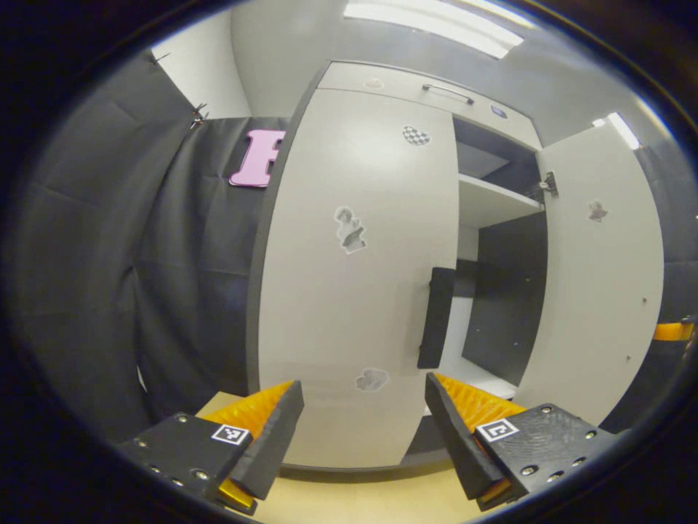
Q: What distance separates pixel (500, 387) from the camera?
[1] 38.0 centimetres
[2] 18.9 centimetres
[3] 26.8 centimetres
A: 1
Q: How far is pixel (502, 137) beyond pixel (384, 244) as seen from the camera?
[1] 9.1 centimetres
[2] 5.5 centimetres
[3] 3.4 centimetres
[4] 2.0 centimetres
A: 2
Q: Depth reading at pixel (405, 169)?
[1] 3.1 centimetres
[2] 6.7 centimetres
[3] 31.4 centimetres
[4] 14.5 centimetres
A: 3
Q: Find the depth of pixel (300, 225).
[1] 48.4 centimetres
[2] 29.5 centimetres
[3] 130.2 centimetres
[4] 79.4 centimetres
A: 2
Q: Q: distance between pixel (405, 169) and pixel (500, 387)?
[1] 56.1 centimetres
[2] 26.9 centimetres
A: 1
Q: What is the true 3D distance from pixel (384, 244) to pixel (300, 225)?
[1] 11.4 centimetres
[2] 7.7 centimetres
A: 1
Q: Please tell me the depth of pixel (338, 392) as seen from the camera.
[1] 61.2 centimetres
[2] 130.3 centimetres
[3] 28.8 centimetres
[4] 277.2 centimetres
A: 3
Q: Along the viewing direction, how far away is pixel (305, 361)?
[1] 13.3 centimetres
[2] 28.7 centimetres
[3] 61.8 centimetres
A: 2
